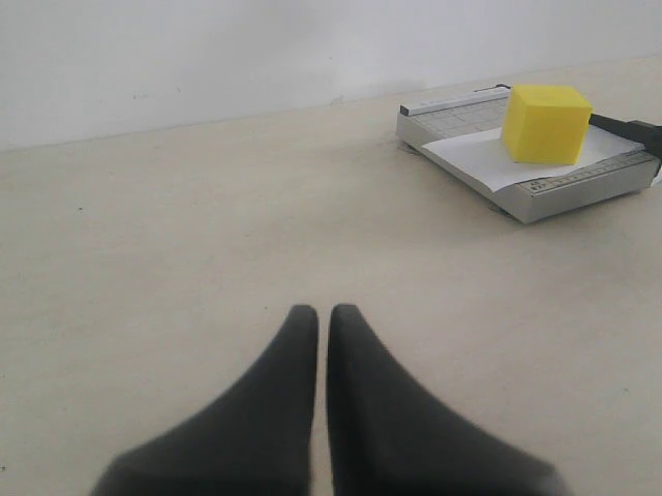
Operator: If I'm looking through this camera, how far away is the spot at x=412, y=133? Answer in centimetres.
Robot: about 59.5 centimetres
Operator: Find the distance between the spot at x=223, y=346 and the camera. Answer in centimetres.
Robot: about 34.8 centimetres
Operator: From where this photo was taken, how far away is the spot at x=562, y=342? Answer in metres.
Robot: about 0.356 metres
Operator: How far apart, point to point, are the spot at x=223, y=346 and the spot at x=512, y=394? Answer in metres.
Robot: about 0.193 metres
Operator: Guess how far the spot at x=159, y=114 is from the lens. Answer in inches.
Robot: about 25.2 inches
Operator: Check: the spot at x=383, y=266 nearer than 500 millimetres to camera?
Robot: yes
